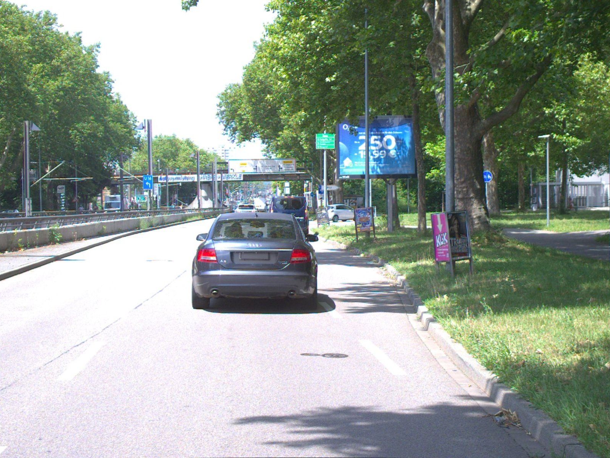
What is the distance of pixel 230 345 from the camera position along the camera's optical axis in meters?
14.7

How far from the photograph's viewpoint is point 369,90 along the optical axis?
54.8 m

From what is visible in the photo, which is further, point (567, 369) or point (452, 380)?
point (452, 380)

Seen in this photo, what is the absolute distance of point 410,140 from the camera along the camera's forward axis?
5885 cm

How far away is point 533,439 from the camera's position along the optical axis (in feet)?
29.5

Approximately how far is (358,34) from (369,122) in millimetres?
10926

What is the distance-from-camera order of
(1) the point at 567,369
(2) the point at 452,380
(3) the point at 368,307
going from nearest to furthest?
(1) the point at 567,369 → (2) the point at 452,380 → (3) the point at 368,307

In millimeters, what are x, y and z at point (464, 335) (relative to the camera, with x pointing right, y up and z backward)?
(1708, -1123, -13953)

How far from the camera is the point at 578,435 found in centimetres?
806

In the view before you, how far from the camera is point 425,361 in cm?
1331

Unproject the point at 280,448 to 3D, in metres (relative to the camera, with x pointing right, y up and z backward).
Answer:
(-0.16, -1.40, -8.41)

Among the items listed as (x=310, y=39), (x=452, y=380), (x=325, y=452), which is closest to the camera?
(x=325, y=452)

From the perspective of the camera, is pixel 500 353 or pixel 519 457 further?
pixel 500 353

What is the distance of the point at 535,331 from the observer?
14.1 metres

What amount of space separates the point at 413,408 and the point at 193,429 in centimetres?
198

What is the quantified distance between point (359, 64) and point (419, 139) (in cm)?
902

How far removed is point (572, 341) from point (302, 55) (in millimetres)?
38241

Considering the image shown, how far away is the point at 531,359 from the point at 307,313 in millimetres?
7655

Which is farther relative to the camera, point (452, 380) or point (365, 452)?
point (452, 380)

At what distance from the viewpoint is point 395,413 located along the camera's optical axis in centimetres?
1001

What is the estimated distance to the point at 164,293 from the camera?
23234 millimetres

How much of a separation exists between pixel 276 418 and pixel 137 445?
56.4 inches

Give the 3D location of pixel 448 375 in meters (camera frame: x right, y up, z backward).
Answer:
(1.34, -1.35, -12.15)
